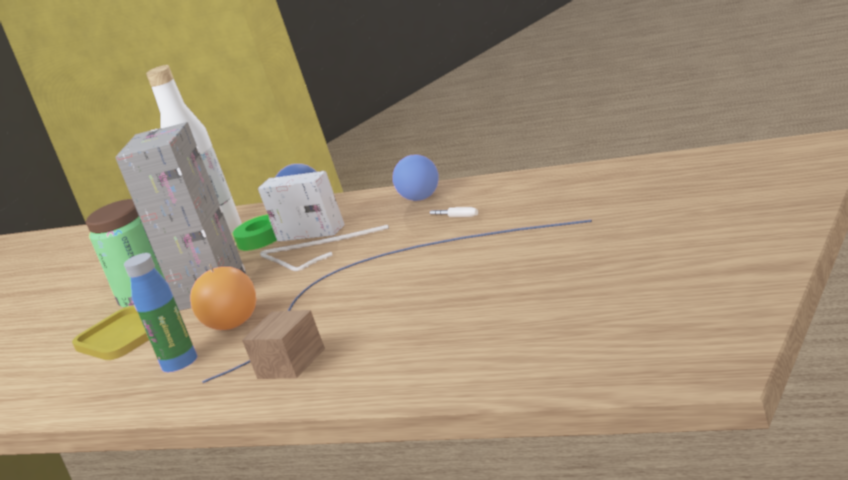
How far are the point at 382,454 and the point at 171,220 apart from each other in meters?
1.462

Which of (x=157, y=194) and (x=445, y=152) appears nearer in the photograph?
(x=157, y=194)

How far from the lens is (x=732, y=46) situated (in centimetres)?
484.1

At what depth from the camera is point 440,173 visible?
4.604 m

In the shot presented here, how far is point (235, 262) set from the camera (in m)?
1.886

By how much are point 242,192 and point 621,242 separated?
2796mm

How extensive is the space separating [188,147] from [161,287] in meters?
0.212

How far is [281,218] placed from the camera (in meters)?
1.958

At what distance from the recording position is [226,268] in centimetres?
175.7

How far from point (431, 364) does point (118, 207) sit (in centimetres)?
55.2

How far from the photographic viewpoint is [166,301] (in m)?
1.686

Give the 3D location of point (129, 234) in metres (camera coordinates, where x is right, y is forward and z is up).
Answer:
(-0.352, 1.879, 0.007)

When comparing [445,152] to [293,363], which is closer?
[293,363]

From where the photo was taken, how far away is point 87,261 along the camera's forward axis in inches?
84.09

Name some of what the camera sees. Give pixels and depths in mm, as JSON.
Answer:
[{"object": "box", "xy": [301, 206], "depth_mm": 1937}]

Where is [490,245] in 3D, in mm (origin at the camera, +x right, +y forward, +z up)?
(74, 1759, -6)

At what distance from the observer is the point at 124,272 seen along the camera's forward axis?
1.892 metres
